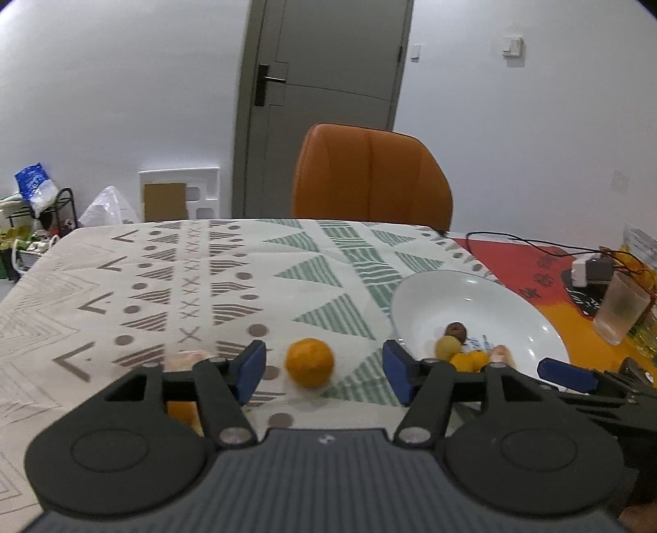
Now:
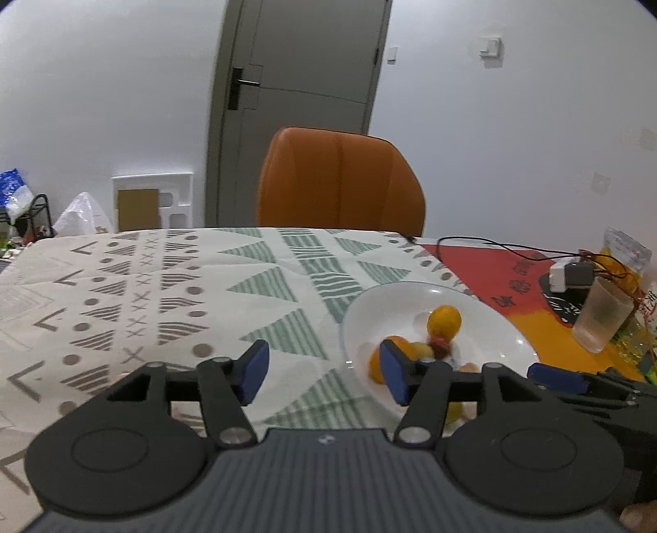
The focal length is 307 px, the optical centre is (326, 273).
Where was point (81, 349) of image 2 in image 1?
[133, 330]
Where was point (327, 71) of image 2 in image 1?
[351, 69]
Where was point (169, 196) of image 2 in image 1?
[196, 190]
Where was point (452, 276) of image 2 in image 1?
[482, 267]
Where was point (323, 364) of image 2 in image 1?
[371, 344]
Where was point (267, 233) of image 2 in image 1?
[306, 224]
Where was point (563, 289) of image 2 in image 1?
[584, 284]
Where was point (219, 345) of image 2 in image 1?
[274, 325]
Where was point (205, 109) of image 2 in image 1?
[231, 105]
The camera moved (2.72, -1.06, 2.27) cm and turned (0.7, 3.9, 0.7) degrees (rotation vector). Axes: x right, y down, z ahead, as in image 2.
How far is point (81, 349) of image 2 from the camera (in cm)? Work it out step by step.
Same point in image 1: (133, 330)
Lens distortion: too large to triangulate
Depth by eye ≈ 20.3 cm
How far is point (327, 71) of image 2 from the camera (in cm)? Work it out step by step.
Same point in image 1: (351, 69)
Lens distortion: too large to triangulate
Depth by eye ≈ 139.7 cm
